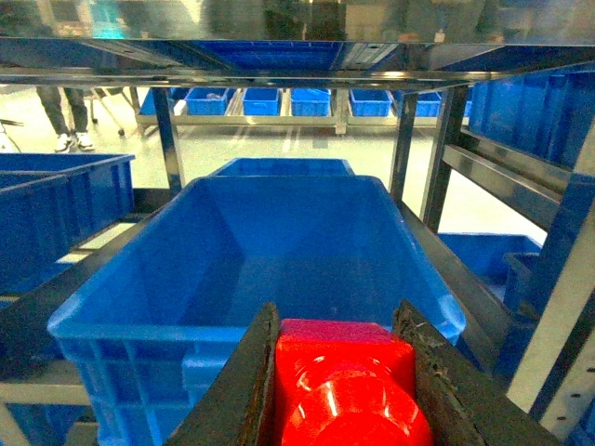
What is the Euclidean distance between the spot at pixel (70, 321) and the red block at (344, 381)? Approx. 0.301 metres.
Is there a steel shelf in this image? Return a boolean. True
I want to know how far the spot at pixel (325, 310) is from the camera. Approx. 0.580 metres.
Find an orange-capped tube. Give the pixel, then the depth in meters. Can't see any orange-capped tube.
Report the depth value at the spot at pixel (579, 216). Approx. 0.330 metres.
